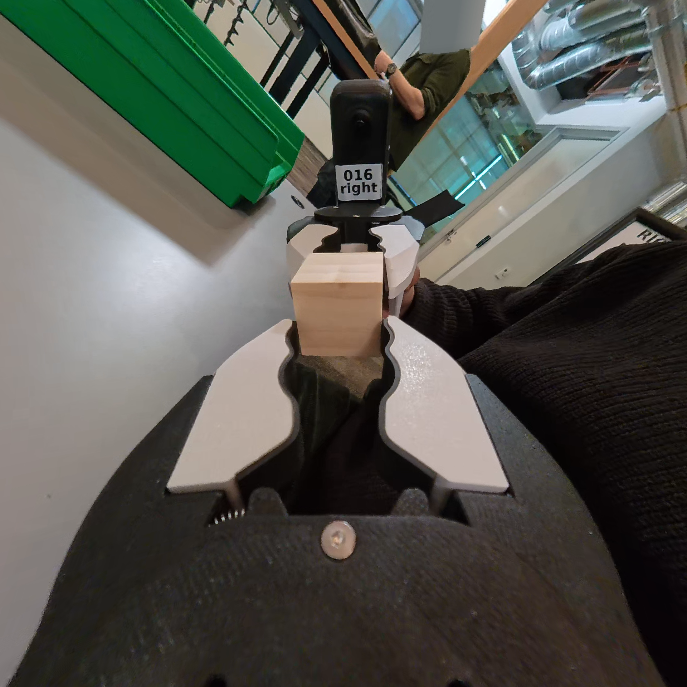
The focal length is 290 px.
(1) Please identify which of point (657, 648) and point (77, 602) is nearest the camera.
Solution: point (77, 602)
(2) Given point (16, 307) and point (575, 11), return the one closer to the camera.
Solution: point (16, 307)
(3) How much farther away does point (464, 157) sit than point (461, 259)? Give it in m.
Solution: 1.580m
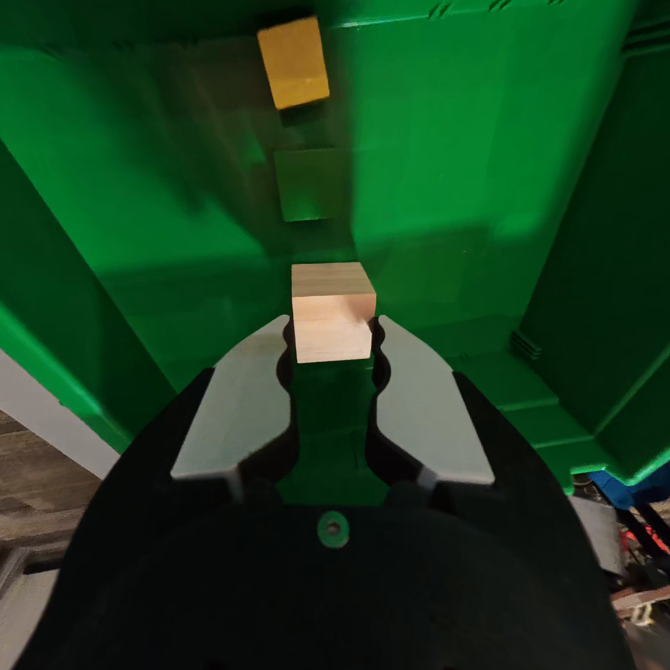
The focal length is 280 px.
(4) Please identify which of point (542, 215) and point (300, 181) is nearest the camera.
Solution: point (300, 181)
(5) Given point (323, 473) and point (444, 101), return the one closer to the camera.
Solution: point (444, 101)
(6) How much farther away does point (200, 329) sit than point (107, 249)? Give it in m.
Solution: 0.037m
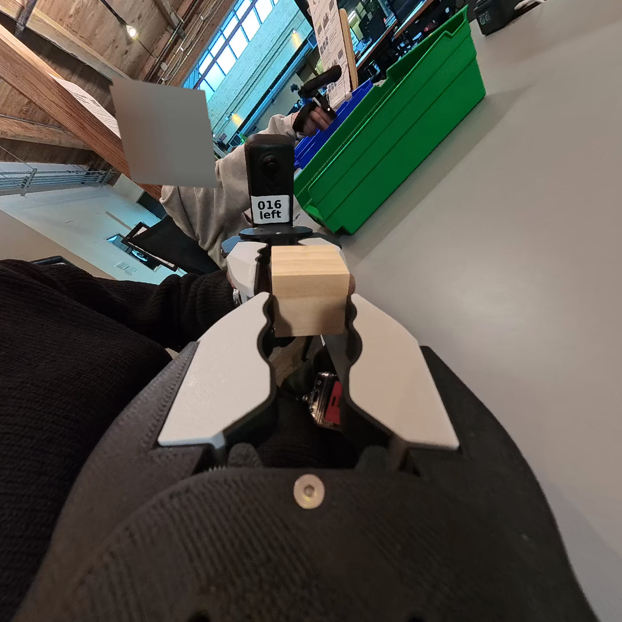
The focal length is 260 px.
(7) Please identify which of point (91, 71) and point (299, 4) is nearest the camera.
Solution: point (299, 4)
(8) Given point (518, 65) and point (116, 516), return the one closer to the camera.
Solution: point (116, 516)
(9) How much farther away does point (420, 181) sit than point (395, 287)? Give it in m.
Solution: 0.096m
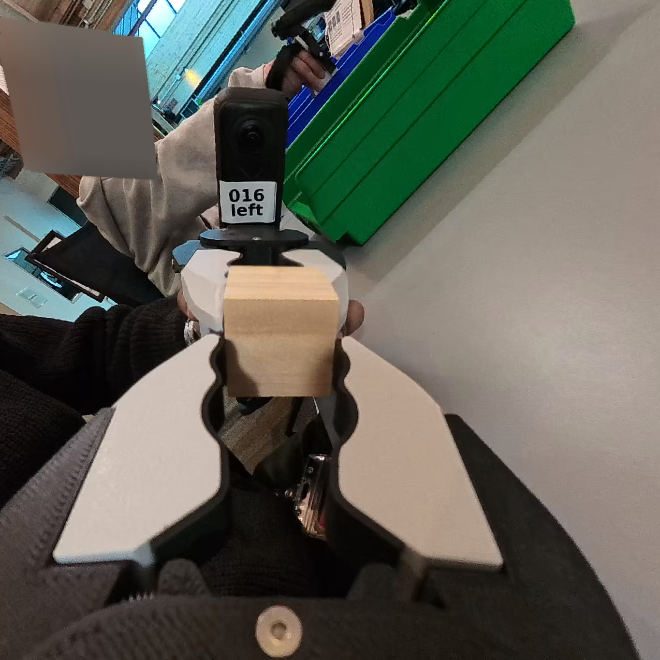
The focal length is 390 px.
(10) Please identify which of point (642, 201) and point (596, 495) is nearest the camera.
Solution: point (596, 495)
(11) Given point (261, 331) and point (493, 494), return the one closer to the camera.
Solution: point (493, 494)
(12) How much farther away does point (638, 280) sit than point (52, 556)? Give it in m.
Solution: 0.139m
